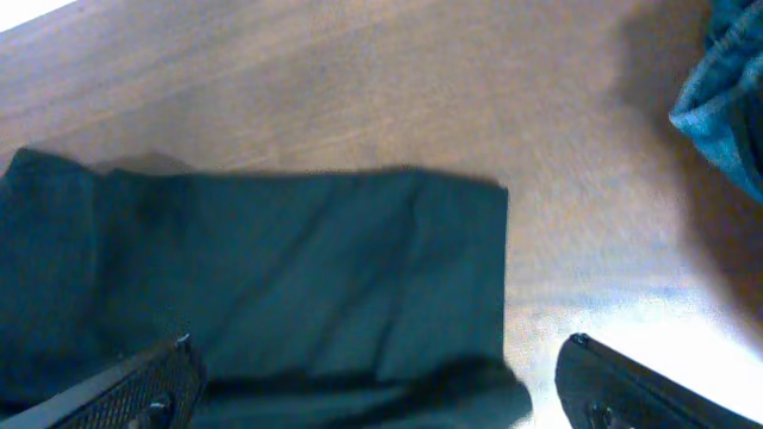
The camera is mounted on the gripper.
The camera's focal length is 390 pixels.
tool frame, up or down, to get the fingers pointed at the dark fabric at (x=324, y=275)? Down.
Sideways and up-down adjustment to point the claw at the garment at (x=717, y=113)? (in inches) Right by 8.2 in and up by 1.1 in.
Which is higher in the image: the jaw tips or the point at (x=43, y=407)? The jaw tips.
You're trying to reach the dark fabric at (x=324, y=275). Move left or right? Left.
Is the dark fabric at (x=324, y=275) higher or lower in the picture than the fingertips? Higher.
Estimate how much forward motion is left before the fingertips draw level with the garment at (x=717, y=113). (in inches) Approximately 6.7 in.
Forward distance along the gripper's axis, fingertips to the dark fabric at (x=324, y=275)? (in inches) Approximately 8.0 in.
